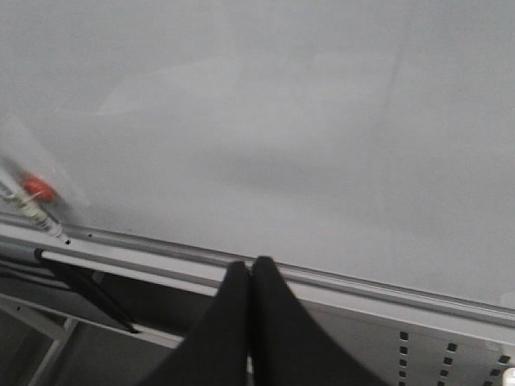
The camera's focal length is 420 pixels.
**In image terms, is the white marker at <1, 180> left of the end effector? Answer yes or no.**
Yes.

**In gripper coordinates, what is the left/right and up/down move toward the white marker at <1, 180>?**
8 in to the left, then 2 in down.

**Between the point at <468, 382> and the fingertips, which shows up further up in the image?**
The fingertips.

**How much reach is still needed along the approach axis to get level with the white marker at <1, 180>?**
8 in.

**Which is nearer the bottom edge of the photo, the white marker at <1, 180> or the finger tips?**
The finger tips.

